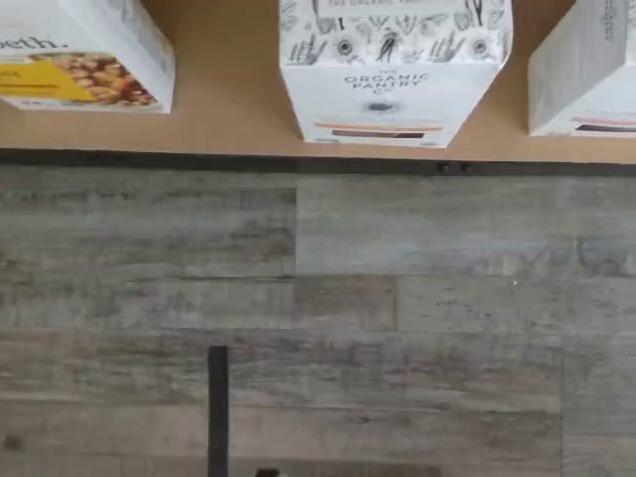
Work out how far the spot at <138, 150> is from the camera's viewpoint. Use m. The camera is 0.510 metres from the spot at <138, 150>.
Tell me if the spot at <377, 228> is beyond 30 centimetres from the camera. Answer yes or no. Yes
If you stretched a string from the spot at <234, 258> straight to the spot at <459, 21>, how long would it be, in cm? Looks like 32.9 centimetres.
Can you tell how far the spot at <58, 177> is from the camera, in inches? It's 23.1 inches away.
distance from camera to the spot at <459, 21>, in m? It's roughly 0.314 metres from the lens.
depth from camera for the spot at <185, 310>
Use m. Looks like 0.572 metres.
